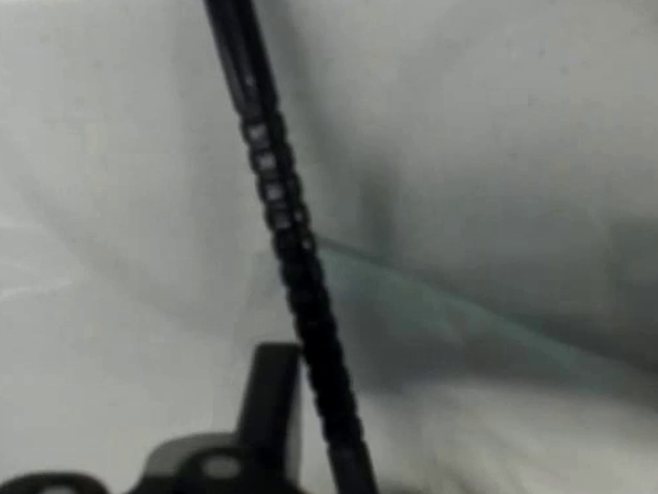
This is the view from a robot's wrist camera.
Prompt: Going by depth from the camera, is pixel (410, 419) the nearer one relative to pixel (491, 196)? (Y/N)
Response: N

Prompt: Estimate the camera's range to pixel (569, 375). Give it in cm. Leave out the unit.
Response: 16.9

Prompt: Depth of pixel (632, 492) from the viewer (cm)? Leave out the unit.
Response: 17.7

